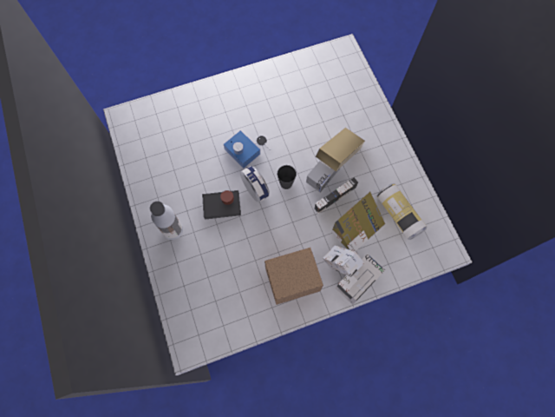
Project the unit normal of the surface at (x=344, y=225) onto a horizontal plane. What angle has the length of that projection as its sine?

approx. 47 deg

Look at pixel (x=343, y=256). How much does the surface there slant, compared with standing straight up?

approx. 35 deg

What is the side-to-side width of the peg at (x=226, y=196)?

approx. 0.030 metres

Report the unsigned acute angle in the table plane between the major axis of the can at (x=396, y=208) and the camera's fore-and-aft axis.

approx. 31 deg

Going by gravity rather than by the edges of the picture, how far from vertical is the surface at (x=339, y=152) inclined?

approx. 61 deg

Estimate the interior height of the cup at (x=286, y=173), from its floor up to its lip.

approx. 0.055 metres

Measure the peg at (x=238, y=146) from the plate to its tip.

approx. 0.020 metres

